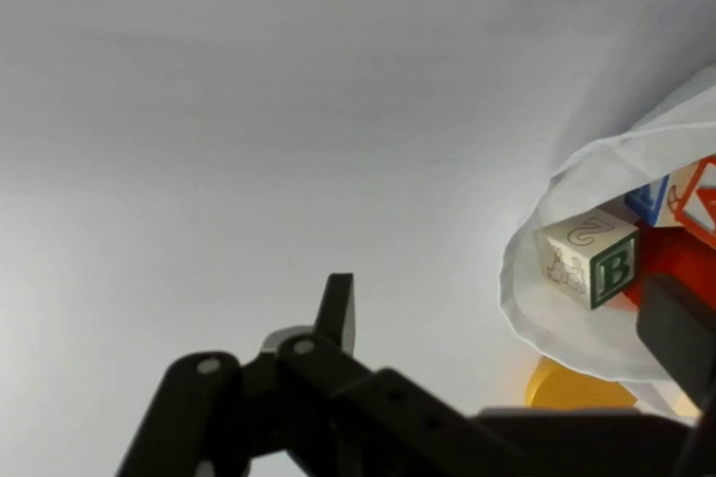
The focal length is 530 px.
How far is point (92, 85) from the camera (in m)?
0.17
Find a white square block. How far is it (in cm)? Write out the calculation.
Pixel: (588, 244)
Edge pixels: (545, 276), (637, 243)
Span in the image = sqrt((637 - 545)^2 + (276 - 243)^2) = 98 px
True span ≈ 4.2 cm
Depth = focal length * true span / span in the image = 530 * 4.2 / 98 = 22.7 cm
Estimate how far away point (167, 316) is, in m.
0.23
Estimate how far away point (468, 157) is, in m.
0.22
